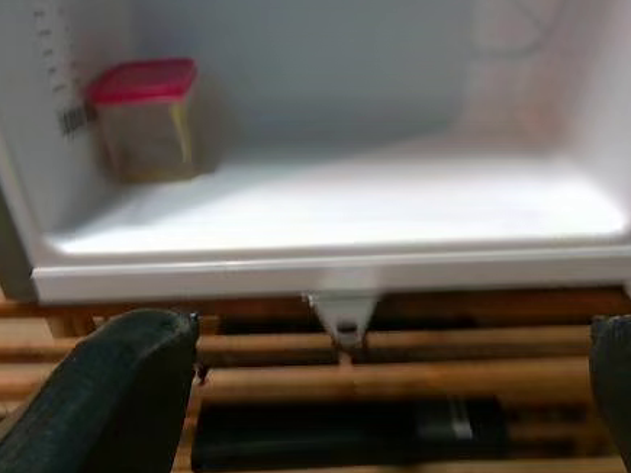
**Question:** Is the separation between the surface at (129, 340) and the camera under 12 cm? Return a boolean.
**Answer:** true

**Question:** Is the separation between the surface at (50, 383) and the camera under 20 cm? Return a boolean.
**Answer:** true

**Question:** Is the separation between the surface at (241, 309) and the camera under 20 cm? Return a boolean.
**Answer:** false

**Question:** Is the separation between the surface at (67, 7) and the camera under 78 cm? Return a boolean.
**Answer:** true

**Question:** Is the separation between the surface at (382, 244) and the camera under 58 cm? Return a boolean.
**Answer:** true

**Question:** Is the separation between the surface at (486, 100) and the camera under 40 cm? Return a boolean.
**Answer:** false

